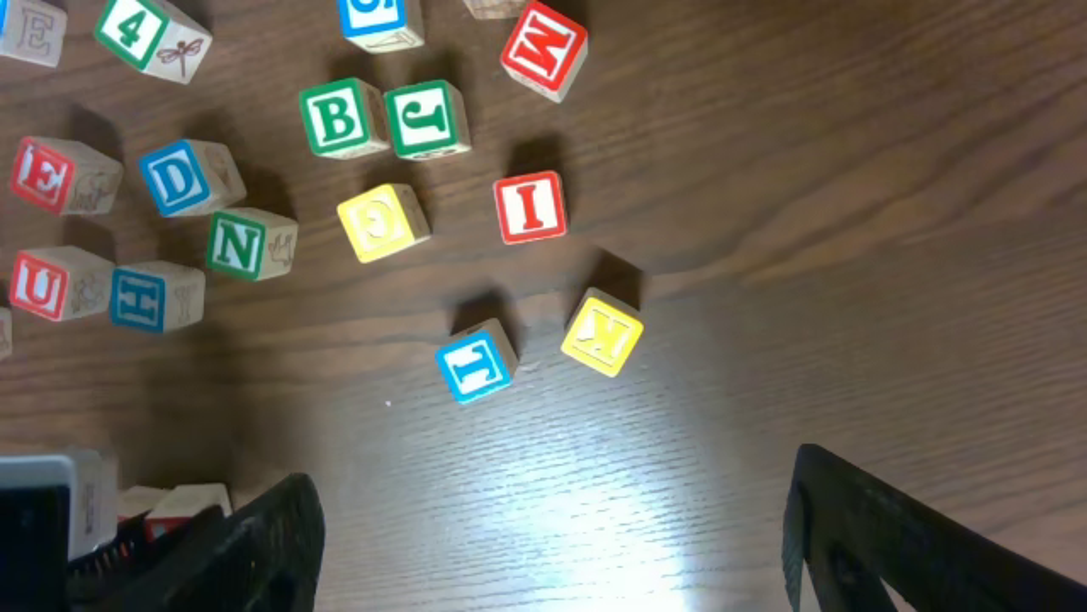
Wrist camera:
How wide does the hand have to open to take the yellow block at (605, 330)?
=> 32 millimeters
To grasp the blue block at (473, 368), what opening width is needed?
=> 30 millimeters
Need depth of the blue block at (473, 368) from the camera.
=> 273 millimeters
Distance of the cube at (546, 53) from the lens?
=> 243 millimeters
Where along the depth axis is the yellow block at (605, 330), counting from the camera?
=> 264 millimeters
